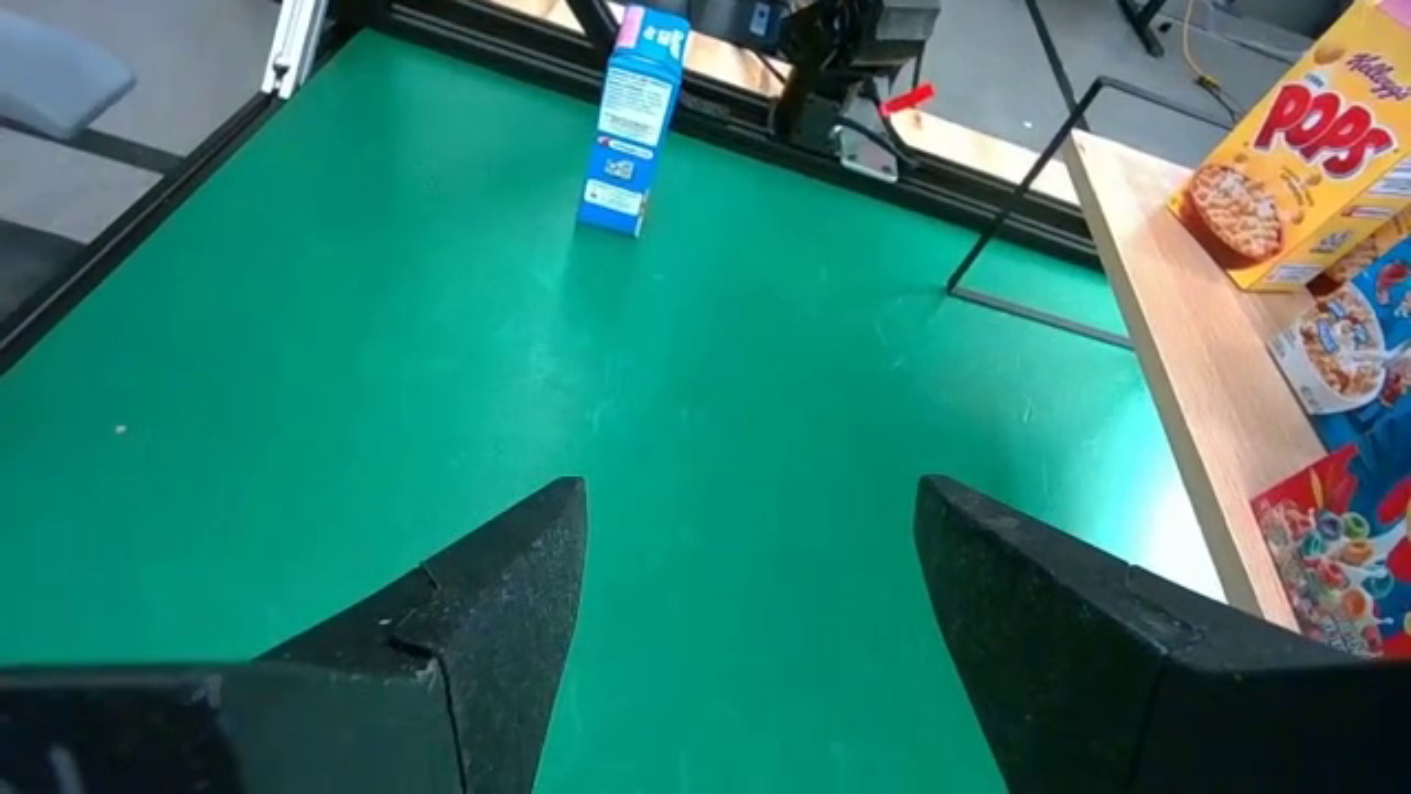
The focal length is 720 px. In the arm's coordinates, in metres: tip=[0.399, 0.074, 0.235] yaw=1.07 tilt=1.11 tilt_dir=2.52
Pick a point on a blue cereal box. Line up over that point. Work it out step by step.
Blue cereal box: pixel (1339, 351)
Where the gripper would land: below the image
Offset right in the image ≈ 0.300 m
Offset up in the image ≈ 0.169 m
Image right, in the arm's axes = (cos(yaw), sin(yaw)) = (cos(1.07), sin(1.07)) = (0.480, 0.877)
Image up, in the arm's axes = (-sin(yaw), cos(yaw)) = (-0.877, 0.480)
Move = offset right × image right + offset up × image up = 0.300 × (0.480, 0.877) + 0.169 × (-0.877, 0.480) = (-0.004, 0.344) m
New position = tip + move = (0.399, 0.074) + (-0.004, 0.344) = (0.395, 0.418) m
Length of the move = √((-0.004)² + 0.344²) = 0.344 m
Lined up already (within 0.02 m)? 0.344 ≥ 0.02, so no
